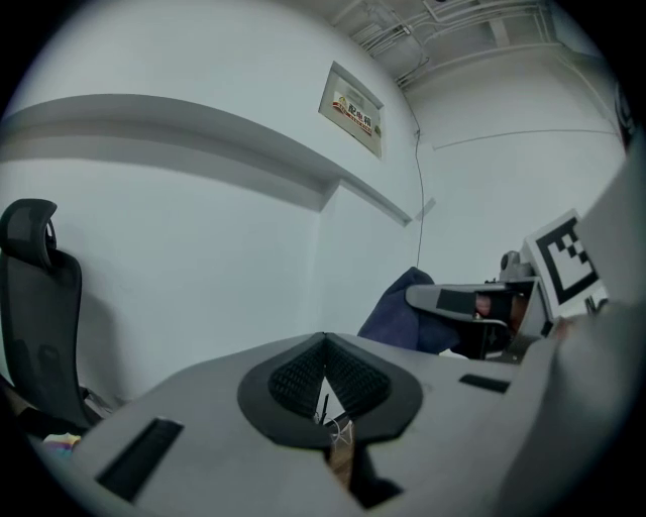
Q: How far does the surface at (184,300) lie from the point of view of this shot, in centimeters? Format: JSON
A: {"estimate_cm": 40.5}
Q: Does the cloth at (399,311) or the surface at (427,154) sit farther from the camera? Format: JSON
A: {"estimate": "surface at (427,154)"}
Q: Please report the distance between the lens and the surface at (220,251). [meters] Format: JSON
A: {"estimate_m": 0.470}
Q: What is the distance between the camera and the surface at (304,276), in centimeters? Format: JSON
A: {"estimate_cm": 67.3}
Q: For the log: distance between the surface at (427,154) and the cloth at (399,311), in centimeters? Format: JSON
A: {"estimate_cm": 135.6}
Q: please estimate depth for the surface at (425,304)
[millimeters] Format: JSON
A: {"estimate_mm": 135}
